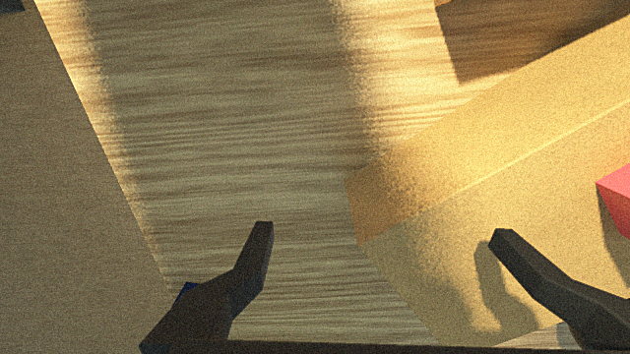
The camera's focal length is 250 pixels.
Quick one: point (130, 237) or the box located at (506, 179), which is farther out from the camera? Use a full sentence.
In terms of distance to the camera, between the box located at (506, 179) and point (130, 237) the larger belongs to point (130, 237).

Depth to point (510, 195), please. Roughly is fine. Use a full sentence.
From where the picture was taken, point (510, 195) is about 113mm away.

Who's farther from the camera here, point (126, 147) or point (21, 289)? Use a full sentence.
Ranking point (126, 147) and point (21, 289) by depth, the farther comes out as point (21, 289).

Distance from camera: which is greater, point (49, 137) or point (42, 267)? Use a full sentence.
Of point (49, 137) and point (42, 267), the one farther from the camera is point (42, 267).

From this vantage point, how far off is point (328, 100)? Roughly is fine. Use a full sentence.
The photo places point (328, 100) at a depth of 170mm.

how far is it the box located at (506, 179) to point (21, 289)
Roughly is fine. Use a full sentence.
Taking depth into account, the box located at (506, 179) and point (21, 289) are 2317mm apart.

